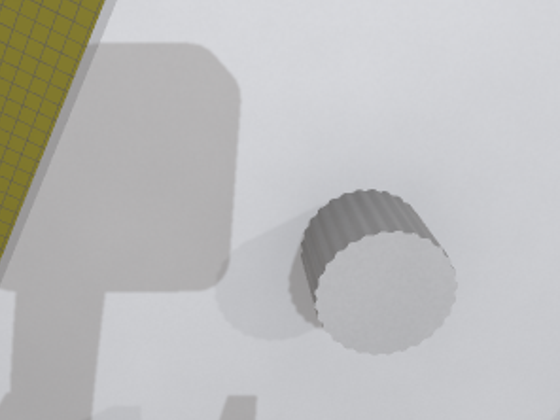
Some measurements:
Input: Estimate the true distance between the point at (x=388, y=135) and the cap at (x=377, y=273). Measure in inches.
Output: 1.1
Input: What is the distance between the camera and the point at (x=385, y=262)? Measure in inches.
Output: 4.6
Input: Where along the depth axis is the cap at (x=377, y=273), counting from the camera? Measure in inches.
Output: 4.6
